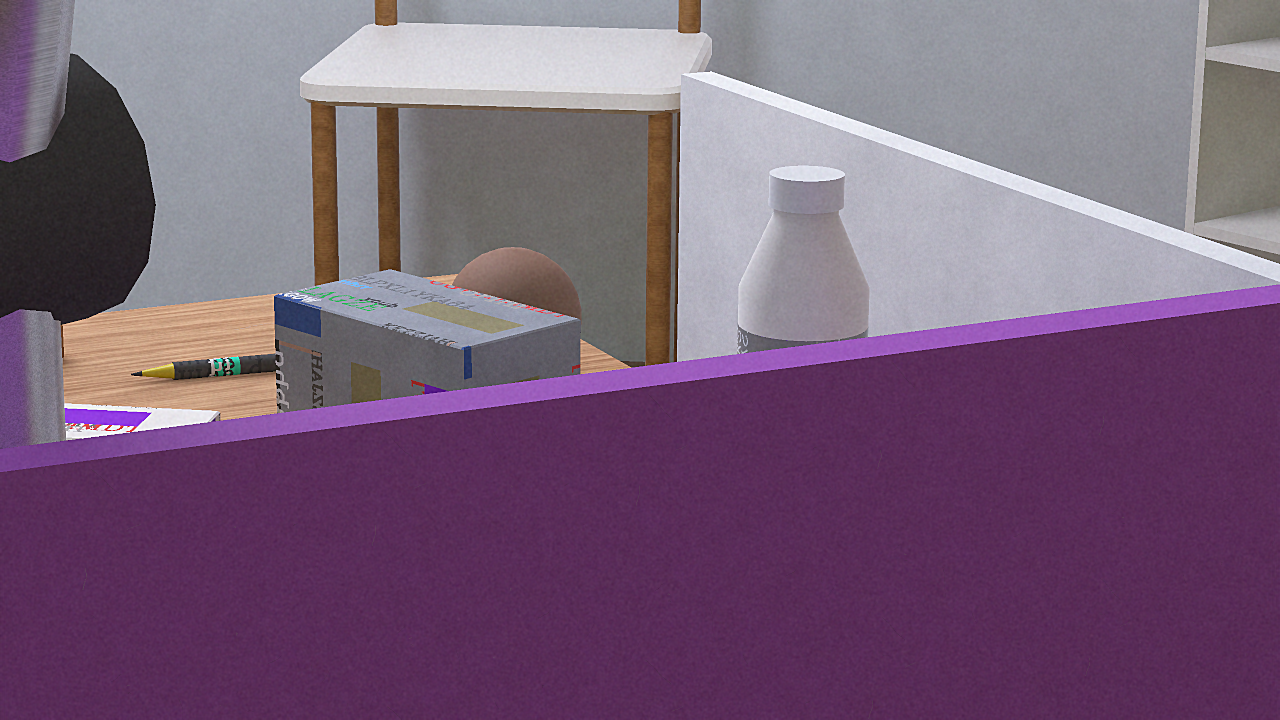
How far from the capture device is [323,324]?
1.208 meters

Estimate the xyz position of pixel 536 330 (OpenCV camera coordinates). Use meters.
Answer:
(-0.044, -0.012, 1.176)

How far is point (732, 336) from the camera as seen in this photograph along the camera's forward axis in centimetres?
159.4

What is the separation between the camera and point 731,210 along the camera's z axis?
62.09 inches

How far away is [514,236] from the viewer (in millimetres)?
3656

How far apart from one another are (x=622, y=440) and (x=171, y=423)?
382mm

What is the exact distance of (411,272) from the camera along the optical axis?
12.086 ft

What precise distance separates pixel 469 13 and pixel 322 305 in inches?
94.86

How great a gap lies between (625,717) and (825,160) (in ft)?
2.204

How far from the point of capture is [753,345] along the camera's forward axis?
43.52 inches

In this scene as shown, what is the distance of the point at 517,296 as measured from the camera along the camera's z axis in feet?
4.326

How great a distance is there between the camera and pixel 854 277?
3.614ft

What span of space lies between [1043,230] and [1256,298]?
1.229 feet

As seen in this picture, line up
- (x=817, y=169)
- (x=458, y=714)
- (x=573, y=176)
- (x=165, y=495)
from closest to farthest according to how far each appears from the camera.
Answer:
(x=165, y=495) < (x=458, y=714) < (x=817, y=169) < (x=573, y=176)

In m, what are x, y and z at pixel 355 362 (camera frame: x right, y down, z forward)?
(-0.122, 0.001, 1.197)

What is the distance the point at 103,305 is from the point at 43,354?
0.031 metres

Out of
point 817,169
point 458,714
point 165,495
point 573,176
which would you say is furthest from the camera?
point 573,176

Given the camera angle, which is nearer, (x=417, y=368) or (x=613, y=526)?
(x=613, y=526)

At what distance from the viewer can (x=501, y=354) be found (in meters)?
1.163

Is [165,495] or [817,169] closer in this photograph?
[165,495]

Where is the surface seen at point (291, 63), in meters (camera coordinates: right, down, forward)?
(-0.454, -0.386, 3.623)

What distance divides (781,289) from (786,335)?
1.8cm

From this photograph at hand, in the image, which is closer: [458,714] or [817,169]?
[458,714]
